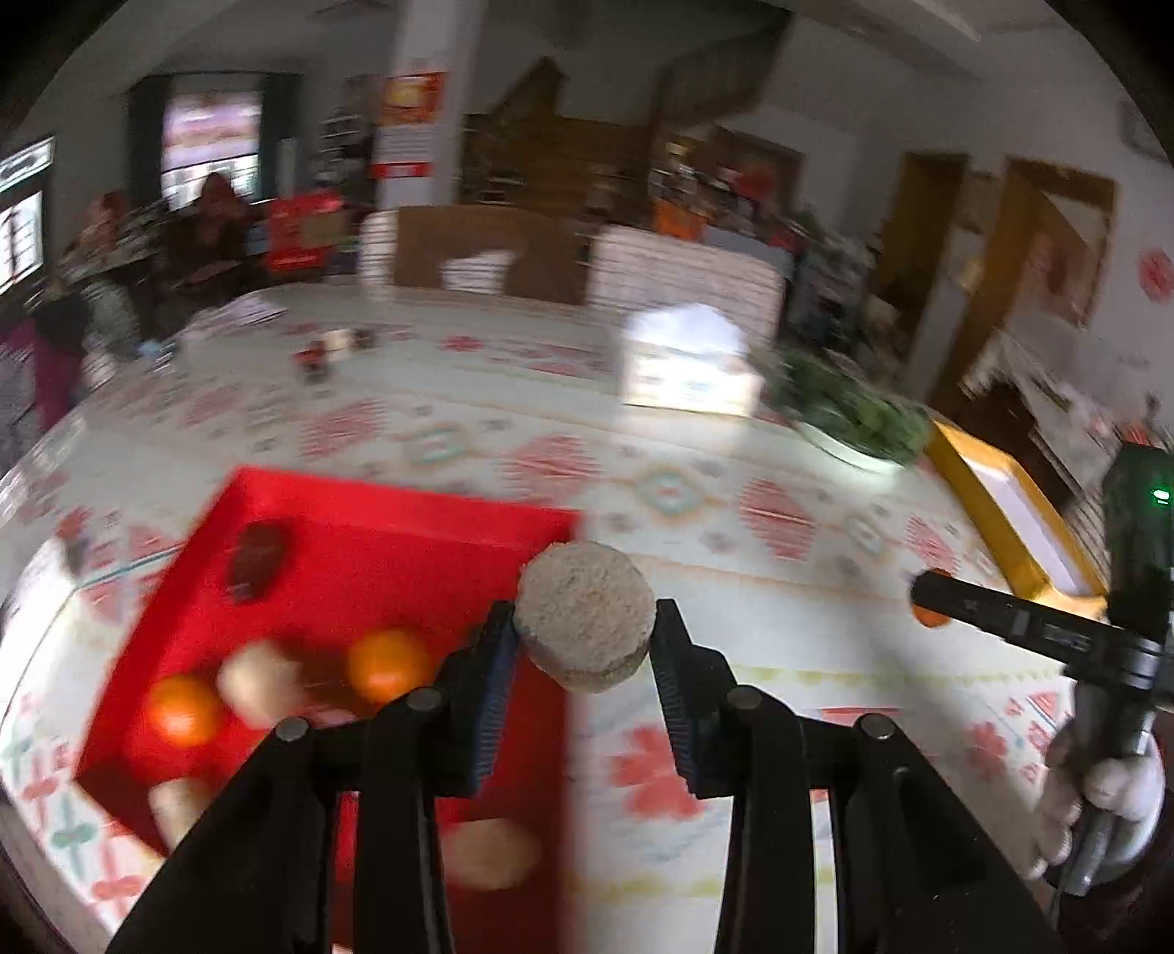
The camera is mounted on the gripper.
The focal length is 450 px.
[request] How wide is the tissue box at 662,376 from the gripper's point of view?
(A) 5.5 cm (B) 10.8 cm
[reply] (A) 5.5 cm
[request] How much is the distance from the red tray at 376,558 to the yellow box at 960,478?
(A) 62.3 cm (B) 38.8 cm
[reply] (A) 62.3 cm
[request] Give me the range from the camera to the red tray.
(A) 13.4 cm (B) 7.4 cm (C) 4.1 cm (D) 24.2 cm
[reply] (D) 24.2 cm
